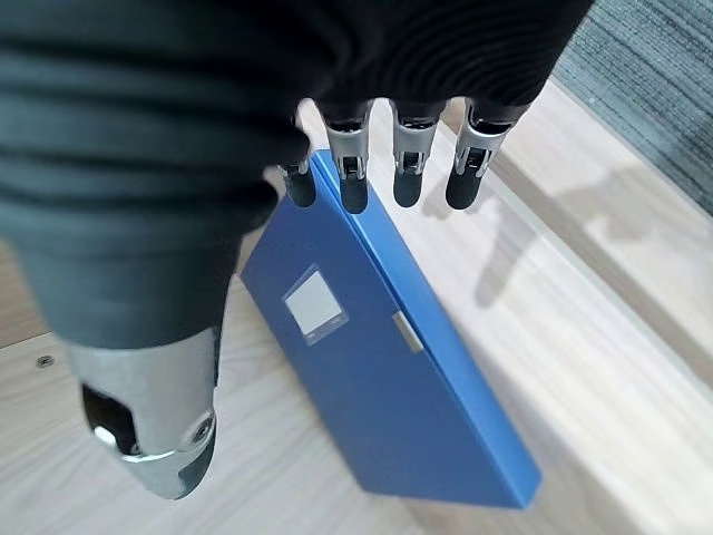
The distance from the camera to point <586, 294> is 10 inches.
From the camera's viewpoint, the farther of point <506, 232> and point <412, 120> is point <506, 232>.
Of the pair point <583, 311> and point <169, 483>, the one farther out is point <583, 311>.
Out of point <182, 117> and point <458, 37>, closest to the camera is point <182, 117>.
